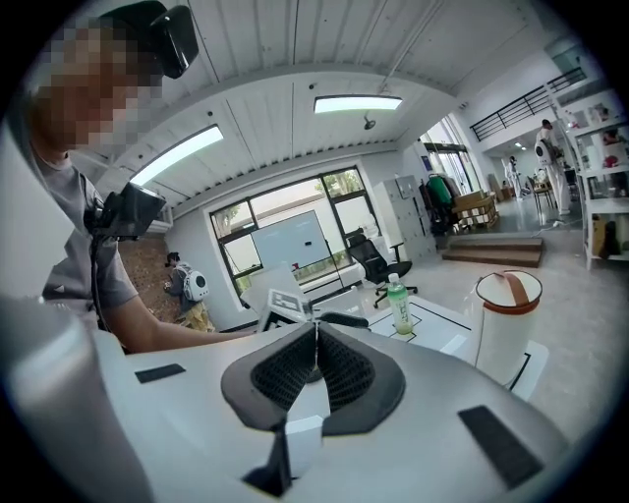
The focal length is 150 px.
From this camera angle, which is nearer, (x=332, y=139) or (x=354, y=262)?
(x=332, y=139)

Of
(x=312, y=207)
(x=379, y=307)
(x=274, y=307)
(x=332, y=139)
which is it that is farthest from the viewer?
(x=312, y=207)

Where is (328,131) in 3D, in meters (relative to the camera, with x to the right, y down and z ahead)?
(0.227, -2.055, 2.148)

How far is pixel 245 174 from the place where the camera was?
2578 mm

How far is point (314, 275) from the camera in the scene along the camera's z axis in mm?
3168

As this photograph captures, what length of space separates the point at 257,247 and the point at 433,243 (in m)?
3.60

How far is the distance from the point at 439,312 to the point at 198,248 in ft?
11.83

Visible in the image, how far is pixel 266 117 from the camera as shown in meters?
1.47

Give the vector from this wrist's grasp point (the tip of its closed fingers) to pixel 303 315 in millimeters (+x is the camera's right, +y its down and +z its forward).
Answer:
(-12, 46, 111)

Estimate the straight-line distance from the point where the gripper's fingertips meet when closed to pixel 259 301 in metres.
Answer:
0.31

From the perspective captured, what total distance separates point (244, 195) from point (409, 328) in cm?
333.6

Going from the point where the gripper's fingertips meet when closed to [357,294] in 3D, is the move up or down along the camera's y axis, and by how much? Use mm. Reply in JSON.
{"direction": "down", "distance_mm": 202}

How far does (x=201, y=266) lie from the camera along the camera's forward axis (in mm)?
2612

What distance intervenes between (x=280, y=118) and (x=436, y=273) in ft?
10.91

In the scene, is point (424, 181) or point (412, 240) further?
point (424, 181)

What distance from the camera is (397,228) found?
2665 mm

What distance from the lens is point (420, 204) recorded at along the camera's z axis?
2.68m

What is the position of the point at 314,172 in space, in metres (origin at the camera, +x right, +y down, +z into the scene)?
(-0.032, -1.709, 3.021)

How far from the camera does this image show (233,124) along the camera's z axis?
53.51 inches

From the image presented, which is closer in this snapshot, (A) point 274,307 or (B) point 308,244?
(A) point 274,307

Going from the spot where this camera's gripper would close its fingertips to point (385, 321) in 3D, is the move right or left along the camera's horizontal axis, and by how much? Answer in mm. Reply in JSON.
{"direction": "right", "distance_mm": 296}

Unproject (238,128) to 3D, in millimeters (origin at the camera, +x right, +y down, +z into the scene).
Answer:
(-985, -1571, 1459)

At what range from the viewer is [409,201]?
2657 millimetres

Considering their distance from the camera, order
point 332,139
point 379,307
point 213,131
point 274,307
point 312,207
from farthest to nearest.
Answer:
point 312,207, point 332,139, point 379,307, point 213,131, point 274,307

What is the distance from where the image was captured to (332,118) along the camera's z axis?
184.3 centimetres

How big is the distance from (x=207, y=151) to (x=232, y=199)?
1282 millimetres

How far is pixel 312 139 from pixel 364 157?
141.4cm
